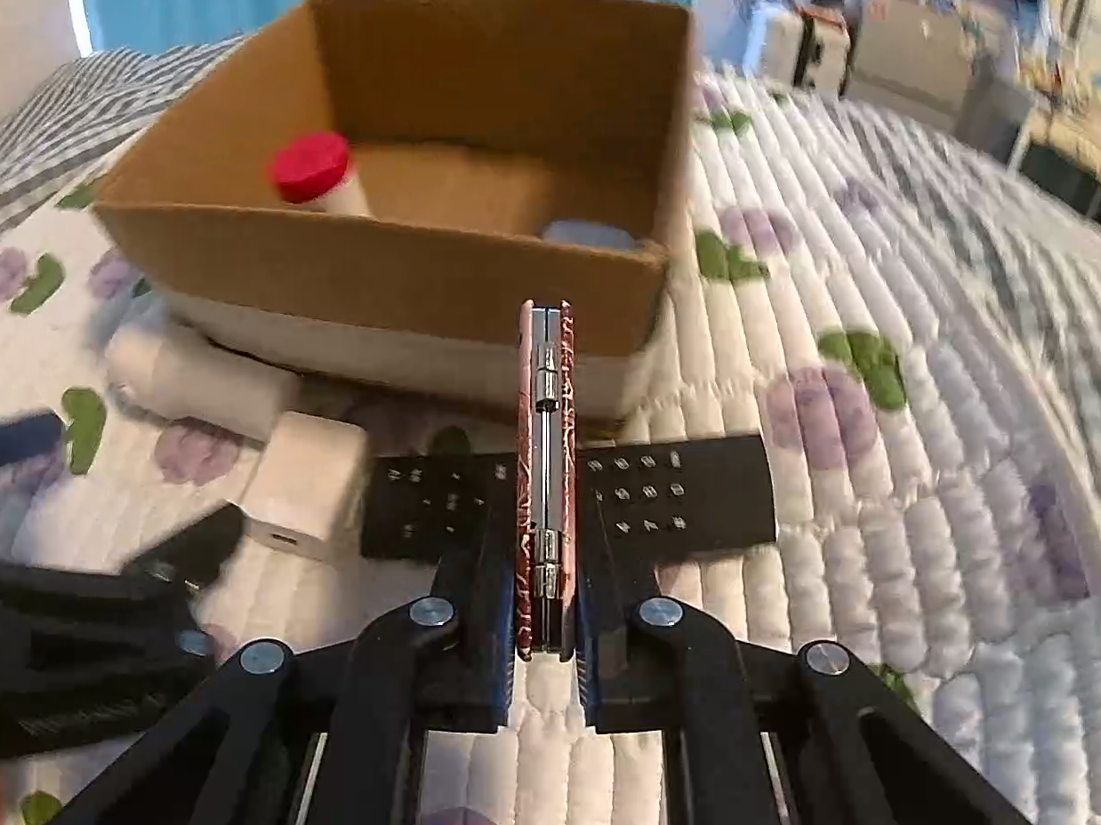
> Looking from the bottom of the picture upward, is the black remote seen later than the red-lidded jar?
no
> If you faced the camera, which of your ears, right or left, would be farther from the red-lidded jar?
left
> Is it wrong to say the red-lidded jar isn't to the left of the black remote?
yes
